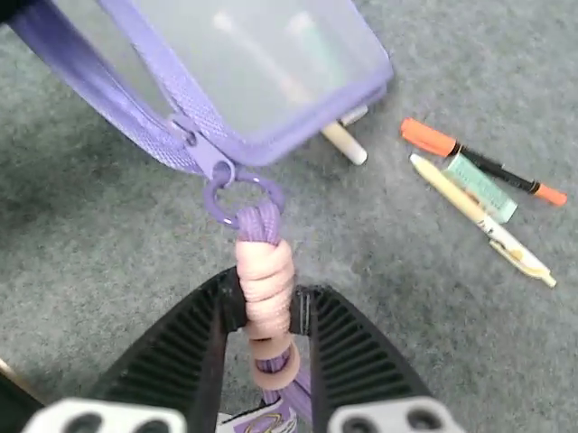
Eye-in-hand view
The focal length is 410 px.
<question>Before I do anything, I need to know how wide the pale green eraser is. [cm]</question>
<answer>1.8 centimeters</answer>
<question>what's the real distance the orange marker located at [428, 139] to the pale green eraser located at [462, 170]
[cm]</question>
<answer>3.3 centimeters</answer>
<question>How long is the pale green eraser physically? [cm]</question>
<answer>5.9 centimeters</answer>
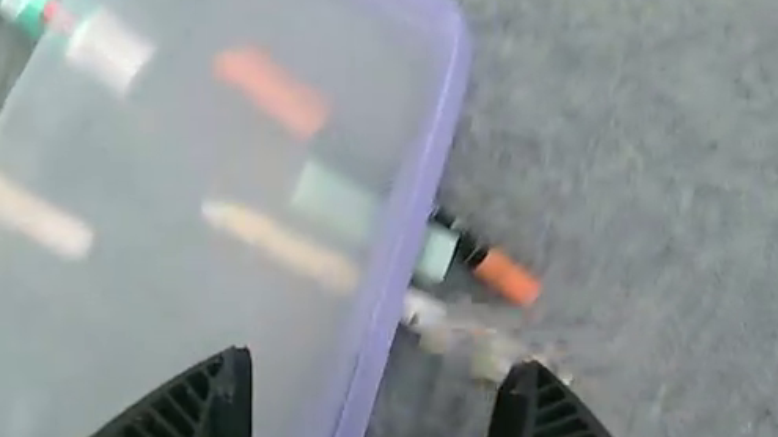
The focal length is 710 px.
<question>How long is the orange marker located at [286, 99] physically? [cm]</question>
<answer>4.3 centimeters</answer>
